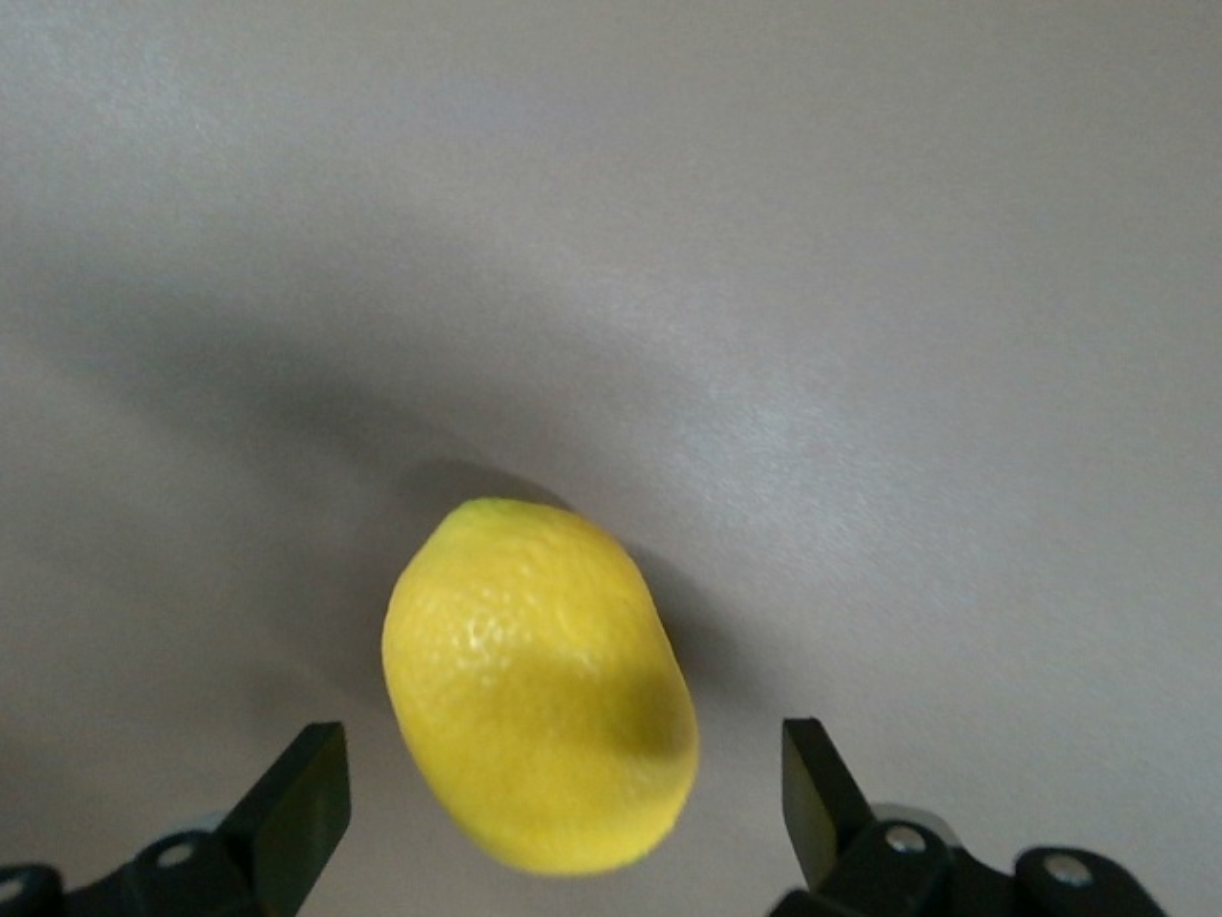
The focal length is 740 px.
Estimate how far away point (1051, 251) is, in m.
0.19
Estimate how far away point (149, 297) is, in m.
0.18
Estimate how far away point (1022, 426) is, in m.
0.19
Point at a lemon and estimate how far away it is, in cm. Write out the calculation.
Position in the image: (541, 698)
Edge pixels: (462, 504), (607, 868)
Size in the image = sqrt((607 - 462)^2 + (868 - 504)^2) = 392 px
Real size ≈ 8.2 cm
Depth = focal length * real size / size in the image = 740 * 8.2 / 392 = 15.5 cm
